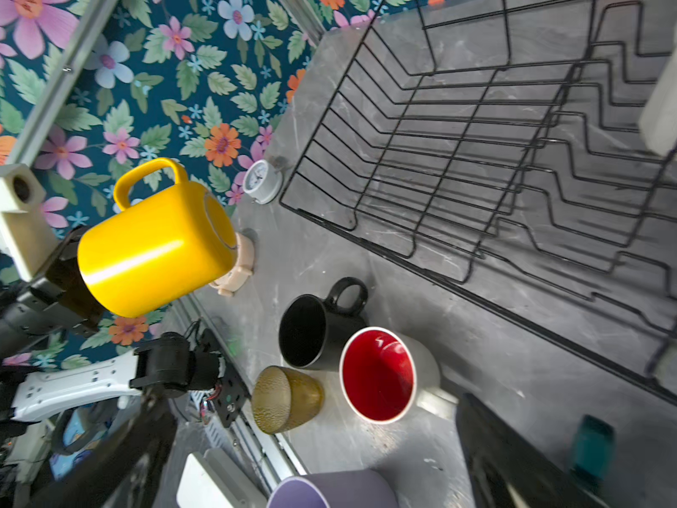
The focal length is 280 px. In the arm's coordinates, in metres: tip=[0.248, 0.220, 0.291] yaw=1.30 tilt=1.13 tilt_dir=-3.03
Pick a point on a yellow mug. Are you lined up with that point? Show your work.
Yellow mug: at (154, 251)
Where the gripper would land, going straight down: (486, 415)
Gap right in the picture ≈ -0.133 m
Gap up in the picture ≈ 0.098 m
Picture right, in the arm's axes = (cos(yaw), sin(yaw)) = (cos(1.30), sin(1.30)) = (0.267, 0.964)
Picture up, in the arm's axes = (-sin(yaw), cos(yaw)) = (-0.964, 0.267)
Move = gap right × picture right + gap up × picture up = -0.133 × (0.267, 0.964) + 0.098 × (-0.964, 0.267) = (-0.130, -0.102) m
New position = tip + move = (0.248, 0.220) + (-0.130, -0.102) = (0.118, 0.118) m
Length of the move = √((-0.130)² + (-0.102)²) = 0.165 m
Lined up (within 0.02 m)? 0.165 ≥ 0.02, so no
